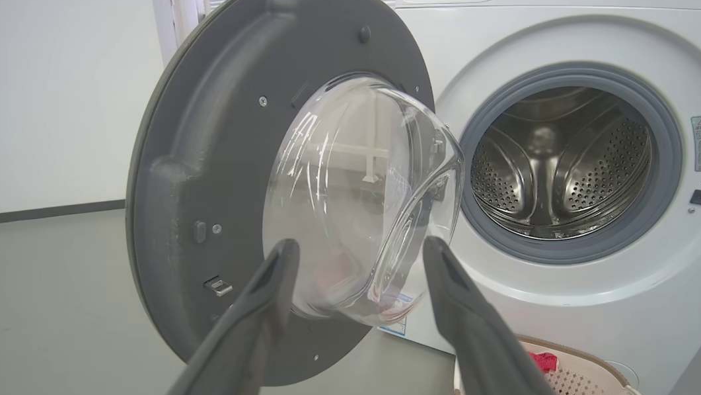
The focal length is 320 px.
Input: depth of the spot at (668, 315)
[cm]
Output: 51.0 cm.
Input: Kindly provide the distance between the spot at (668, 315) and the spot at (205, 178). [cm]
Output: 74.6 cm.
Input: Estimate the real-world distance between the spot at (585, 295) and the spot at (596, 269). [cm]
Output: 5.6 cm.
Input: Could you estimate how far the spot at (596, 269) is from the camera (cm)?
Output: 56.0 cm.
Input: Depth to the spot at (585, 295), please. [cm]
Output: 57.7 cm.
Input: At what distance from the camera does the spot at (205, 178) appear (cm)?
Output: 23.9 cm.
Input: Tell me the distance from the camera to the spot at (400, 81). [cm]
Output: 42.4 cm.
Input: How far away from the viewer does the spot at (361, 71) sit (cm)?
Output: 36.1 cm.
